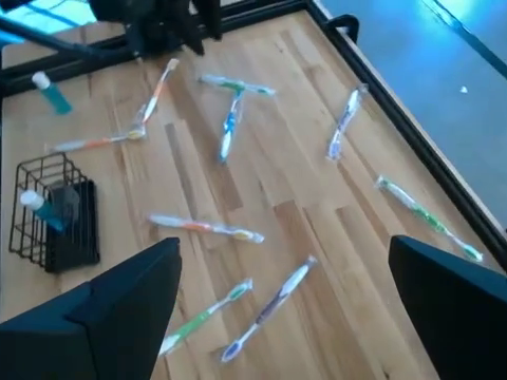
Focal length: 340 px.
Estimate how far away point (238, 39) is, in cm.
78.8
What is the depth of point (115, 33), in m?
0.82
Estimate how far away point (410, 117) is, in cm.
63.0
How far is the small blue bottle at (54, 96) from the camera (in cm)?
63.2
